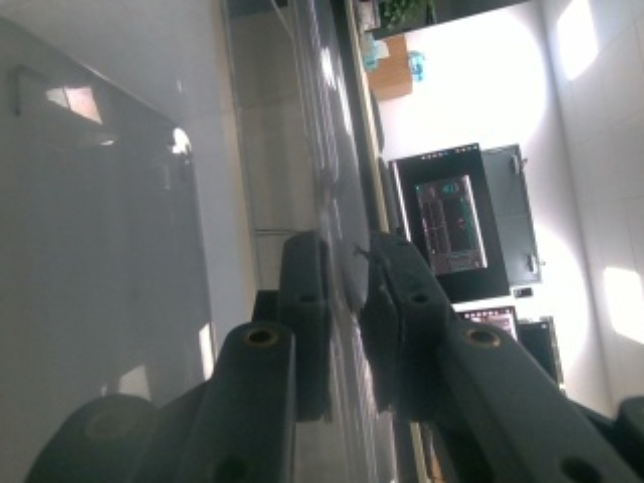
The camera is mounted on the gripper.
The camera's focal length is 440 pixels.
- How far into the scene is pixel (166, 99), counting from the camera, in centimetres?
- 28.1 cm
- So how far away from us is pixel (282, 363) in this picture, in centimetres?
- 6.3 cm
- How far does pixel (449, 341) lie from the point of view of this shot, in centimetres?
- 7.1 cm
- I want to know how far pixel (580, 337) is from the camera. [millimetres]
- 3914 mm
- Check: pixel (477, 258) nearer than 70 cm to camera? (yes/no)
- no
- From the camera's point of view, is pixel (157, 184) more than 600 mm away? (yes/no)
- no
